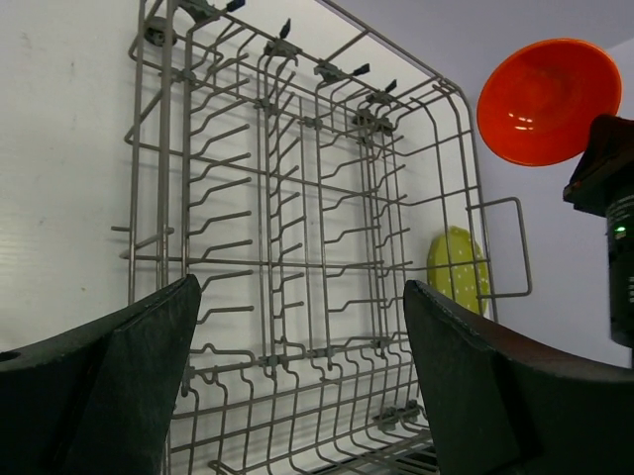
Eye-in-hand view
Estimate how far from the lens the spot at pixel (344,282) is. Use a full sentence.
By my estimate, the spot at pixel (344,282) is 0.55 m from the camera.
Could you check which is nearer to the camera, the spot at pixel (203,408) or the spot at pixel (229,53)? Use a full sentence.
Measured from the camera, the closer of the spot at pixel (203,408) and the spot at pixel (229,53) is the spot at pixel (203,408).
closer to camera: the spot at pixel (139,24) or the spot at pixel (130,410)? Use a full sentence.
Of the spot at pixel (130,410) and the spot at pixel (139,24), the one nearer the lens is the spot at pixel (130,410).
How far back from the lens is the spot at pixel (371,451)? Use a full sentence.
Relative to the camera, the spot at pixel (371,451) sits at a depth of 0.52 m.
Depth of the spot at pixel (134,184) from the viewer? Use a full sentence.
By my estimate, the spot at pixel (134,184) is 0.38 m from the camera.
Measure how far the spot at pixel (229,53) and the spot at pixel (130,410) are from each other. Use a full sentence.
Measured point to point, the spot at pixel (229,53) and the spot at pixel (130,410) are 0.47 m apart.
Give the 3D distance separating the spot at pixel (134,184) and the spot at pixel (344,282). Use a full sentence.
The 3D distance between the spot at pixel (134,184) and the spot at pixel (344,282) comes to 0.30 m.
